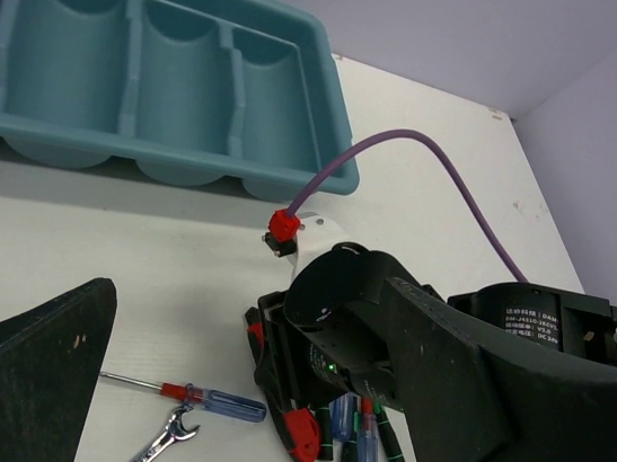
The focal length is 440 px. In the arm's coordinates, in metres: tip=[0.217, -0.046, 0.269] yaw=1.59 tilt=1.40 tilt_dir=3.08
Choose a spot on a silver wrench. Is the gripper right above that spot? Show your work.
Silver wrench: pixel (174, 432)
Where the gripper would land: (116, 400)
Gap right in the image: about 0.053 m
Gap up in the image: about -0.024 m
Image right, in the arm's axes = (cos(yaw), sin(yaw)) = (cos(1.59), sin(1.59)) = (-0.019, 1.000)
Image up, in the arm's axes = (-sin(yaw), cos(yaw)) = (-1.000, -0.019)
Move = gap right * image right + gap up * image up = 0.053 * (-0.019, 1.000) + (-0.024) * (-1.000, -0.019) = (0.023, 0.053) m
New position = tip + move = (0.217, -0.046) + (0.023, 0.053) = (0.240, 0.007) m
Distance to move = sqrt(0.023^2 + 0.053^2) = 0.058 m
Lined up (within 0.02 m)? 0.058 >= 0.02, so no
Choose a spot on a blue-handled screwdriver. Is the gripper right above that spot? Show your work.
Blue-handled screwdriver: pixel (217, 401)
Where the gripper would land: (116, 400)
Gap right in the image: about 0.087 m
Gap up in the image: about 0.002 m
Image right, in the arm's axes = (cos(yaw), sin(yaw)) = (cos(1.59), sin(1.59)) = (-0.019, 1.000)
Image up, in the arm's axes = (-sin(yaw), cos(yaw)) = (-1.000, -0.019)
Move = gap right * image right + gap up * image up = 0.087 * (-0.019, 1.000) + 0.002 * (-1.000, -0.019) = (-0.004, 0.087) m
New position = tip + move = (0.217, -0.046) + (-0.004, 0.087) = (0.213, 0.041) m
Distance to move = sqrt((-0.004)^2 + 0.087^2) = 0.087 m
Lined up (within 0.02 m)? 0.087 >= 0.02, so no
